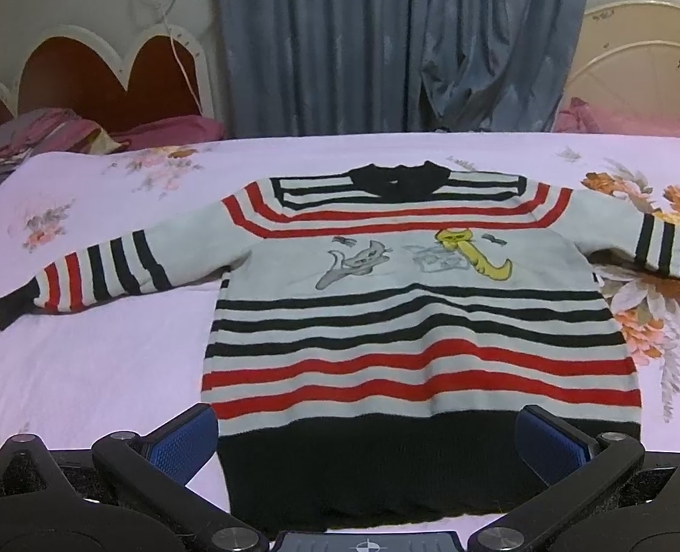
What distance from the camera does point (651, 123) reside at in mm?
1620

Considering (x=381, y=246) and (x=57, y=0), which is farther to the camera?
(x=57, y=0)

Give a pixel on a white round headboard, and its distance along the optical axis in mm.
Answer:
(664, 81), 1559 mm

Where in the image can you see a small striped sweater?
(416, 317)

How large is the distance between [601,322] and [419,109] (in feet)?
4.959

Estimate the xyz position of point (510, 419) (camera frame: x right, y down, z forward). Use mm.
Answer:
(140, 118, 341)

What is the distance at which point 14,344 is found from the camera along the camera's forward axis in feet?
1.525

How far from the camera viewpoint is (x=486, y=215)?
1.949 feet

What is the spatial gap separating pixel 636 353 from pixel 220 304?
44.9cm

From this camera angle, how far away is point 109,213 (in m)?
0.680

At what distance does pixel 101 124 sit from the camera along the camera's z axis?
1787 millimetres

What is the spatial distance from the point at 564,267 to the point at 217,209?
0.482 metres

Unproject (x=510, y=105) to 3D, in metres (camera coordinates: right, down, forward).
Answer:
(0.666, -0.689, 1.612)

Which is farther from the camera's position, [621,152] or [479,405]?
[621,152]

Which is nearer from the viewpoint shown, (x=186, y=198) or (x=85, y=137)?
(x=186, y=198)

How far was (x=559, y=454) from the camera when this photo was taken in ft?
0.333

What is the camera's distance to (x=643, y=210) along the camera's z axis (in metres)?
0.590

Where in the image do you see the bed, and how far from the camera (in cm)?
(65,365), 43.6 cm

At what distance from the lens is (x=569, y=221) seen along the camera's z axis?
22.21 inches

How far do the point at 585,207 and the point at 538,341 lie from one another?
0.978 feet

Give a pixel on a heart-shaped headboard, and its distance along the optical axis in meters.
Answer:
(114,81), 1.696 meters
